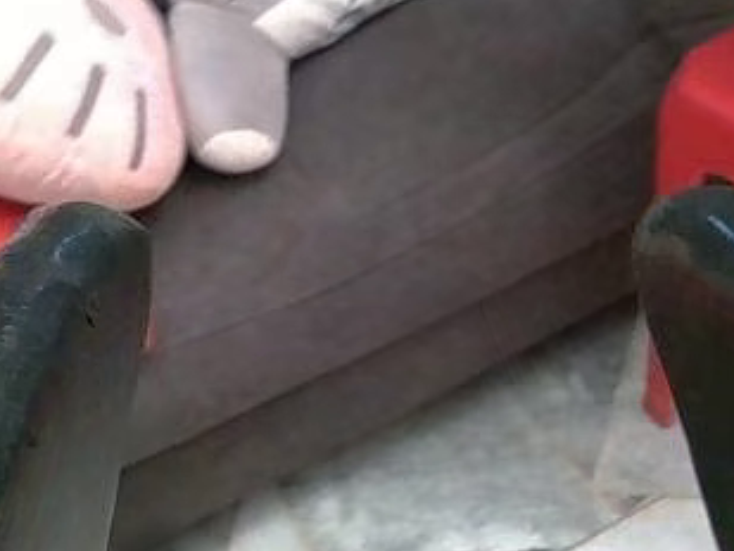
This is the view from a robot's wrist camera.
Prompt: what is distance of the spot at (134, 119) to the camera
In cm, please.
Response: 72

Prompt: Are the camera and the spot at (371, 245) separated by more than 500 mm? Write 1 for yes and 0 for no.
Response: 1

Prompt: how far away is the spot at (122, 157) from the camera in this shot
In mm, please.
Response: 708

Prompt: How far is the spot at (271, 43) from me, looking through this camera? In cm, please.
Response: 84

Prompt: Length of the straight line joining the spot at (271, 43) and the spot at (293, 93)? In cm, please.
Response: 5

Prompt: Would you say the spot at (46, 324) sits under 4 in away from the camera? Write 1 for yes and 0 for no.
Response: 1

